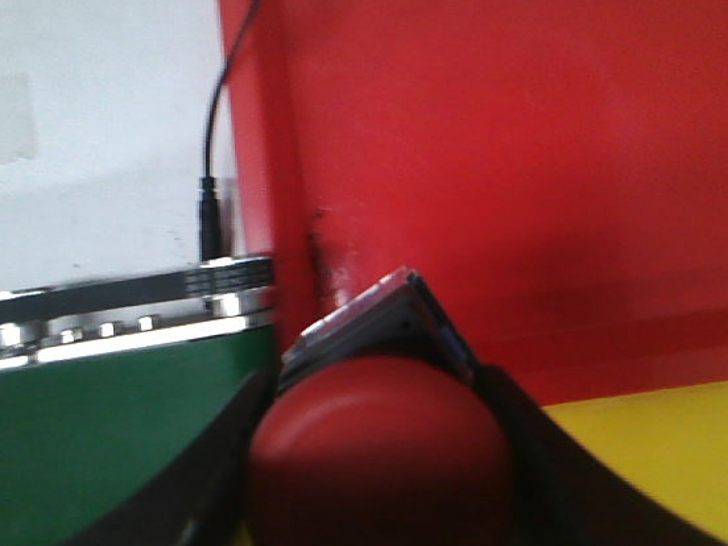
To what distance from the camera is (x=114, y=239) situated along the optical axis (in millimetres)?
294

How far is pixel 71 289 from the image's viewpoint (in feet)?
0.796

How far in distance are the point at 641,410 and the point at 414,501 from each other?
0.765ft

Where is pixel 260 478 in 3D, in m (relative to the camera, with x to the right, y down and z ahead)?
(-0.013, 0.026, 0.085)

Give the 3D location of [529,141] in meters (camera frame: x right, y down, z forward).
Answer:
(0.073, -0.058, 0.285)

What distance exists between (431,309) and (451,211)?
175 millimetres

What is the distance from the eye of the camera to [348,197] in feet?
0.939

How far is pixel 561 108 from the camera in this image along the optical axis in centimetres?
28.5

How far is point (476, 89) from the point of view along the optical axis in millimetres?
286

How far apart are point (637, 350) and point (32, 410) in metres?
0.225

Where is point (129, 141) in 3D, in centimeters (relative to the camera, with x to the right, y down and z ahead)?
(-10.6, -6.0, 29.5)

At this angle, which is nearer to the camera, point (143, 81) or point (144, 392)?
point (144, 392)

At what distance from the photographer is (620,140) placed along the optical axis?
28.4 centimetres

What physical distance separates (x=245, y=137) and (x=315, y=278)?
67 millimetres

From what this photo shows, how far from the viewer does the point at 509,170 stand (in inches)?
11.21

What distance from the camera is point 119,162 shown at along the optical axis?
29.5 cm

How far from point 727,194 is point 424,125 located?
0.135 m

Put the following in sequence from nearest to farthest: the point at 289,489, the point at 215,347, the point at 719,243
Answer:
the point at 289,489
the point at 215,347
the point at 719,243

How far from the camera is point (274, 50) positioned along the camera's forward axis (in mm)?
278

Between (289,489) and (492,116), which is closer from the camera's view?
(289,489)

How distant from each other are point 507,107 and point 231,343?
0.158m

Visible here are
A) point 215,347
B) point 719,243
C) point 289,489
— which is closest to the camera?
point 289,489

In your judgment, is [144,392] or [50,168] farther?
[50,168]
